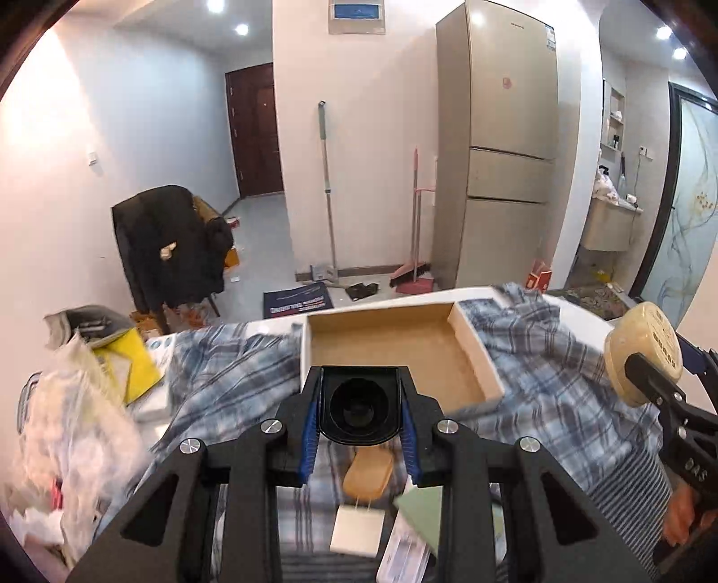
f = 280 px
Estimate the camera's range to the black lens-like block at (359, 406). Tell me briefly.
Looks like 0.10 metres.
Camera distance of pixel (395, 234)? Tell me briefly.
Close to 1.76 metres.
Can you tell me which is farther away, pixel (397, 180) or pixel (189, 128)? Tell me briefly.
That would be pixel (189, 128).
